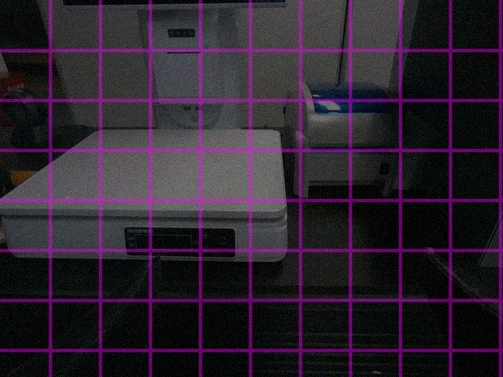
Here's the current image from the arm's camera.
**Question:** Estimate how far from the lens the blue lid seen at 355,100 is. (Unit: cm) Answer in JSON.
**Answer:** {"value_cm": 50.1}

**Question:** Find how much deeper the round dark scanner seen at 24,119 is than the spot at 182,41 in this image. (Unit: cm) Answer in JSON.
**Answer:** {"value_cm": 18.6}

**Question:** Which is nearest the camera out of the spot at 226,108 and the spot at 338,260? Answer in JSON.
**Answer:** {"value": "spot at 338,260"}

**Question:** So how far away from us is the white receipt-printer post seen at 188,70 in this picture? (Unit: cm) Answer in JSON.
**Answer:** {"value_cm": 59.0}

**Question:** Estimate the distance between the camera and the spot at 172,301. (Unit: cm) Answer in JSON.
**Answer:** {"value_cm": 39.4}

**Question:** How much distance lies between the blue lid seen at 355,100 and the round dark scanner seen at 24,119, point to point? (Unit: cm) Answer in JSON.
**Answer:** {"value_cm": 75.5}

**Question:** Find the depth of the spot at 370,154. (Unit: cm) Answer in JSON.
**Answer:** {"value_cm": 51.4}

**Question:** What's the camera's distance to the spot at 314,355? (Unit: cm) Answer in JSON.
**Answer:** {"value_cm": 44.3}

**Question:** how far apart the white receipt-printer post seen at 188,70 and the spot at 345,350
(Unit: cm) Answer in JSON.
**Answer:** {"value_cm": 53.7}

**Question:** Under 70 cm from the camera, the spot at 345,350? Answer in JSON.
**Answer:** {"value": true}

